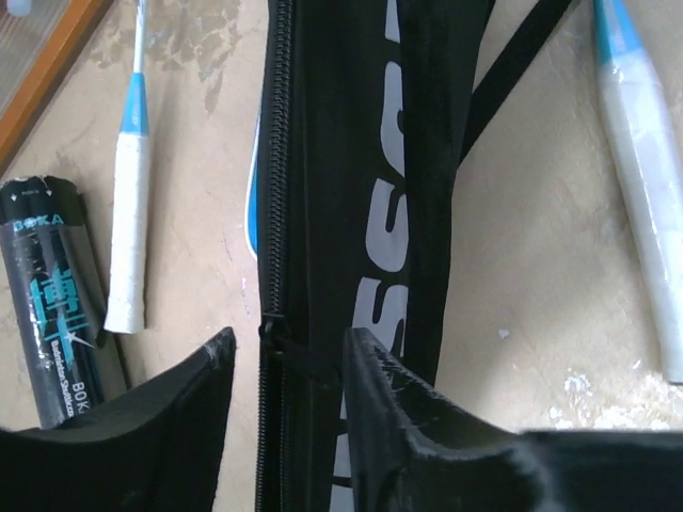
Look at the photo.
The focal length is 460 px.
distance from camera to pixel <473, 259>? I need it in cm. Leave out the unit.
28.1
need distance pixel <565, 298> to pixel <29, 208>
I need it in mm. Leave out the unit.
395
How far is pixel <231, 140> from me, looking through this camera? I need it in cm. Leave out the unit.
35.3
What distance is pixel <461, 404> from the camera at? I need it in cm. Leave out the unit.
28.1
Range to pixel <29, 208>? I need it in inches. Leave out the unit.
14.1
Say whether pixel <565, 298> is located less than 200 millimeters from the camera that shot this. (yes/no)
no
